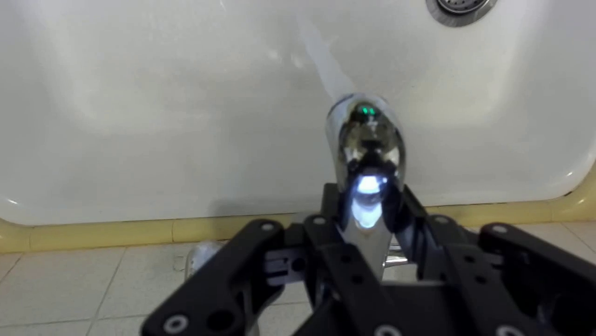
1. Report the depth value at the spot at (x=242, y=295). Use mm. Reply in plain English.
The estimated depth of the spot at (x=242, y=295) from the camera is 96 millimetres.
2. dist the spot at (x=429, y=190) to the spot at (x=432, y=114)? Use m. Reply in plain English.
The spot at (x=432, y=114) lies at a distance from the spot at (x=429, y=190) of about 0.148 metres.
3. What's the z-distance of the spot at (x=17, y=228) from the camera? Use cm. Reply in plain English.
The estimated depth of the spot at (x=17, y=228) from the camera is 38.7 centimetres.
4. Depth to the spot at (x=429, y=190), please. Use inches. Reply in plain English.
Along the camera's viewing axis, the spot at (x=429, y=190) is 18.5 inches out.
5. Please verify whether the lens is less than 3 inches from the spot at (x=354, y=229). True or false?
false
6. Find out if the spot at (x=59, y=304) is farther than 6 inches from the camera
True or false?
true
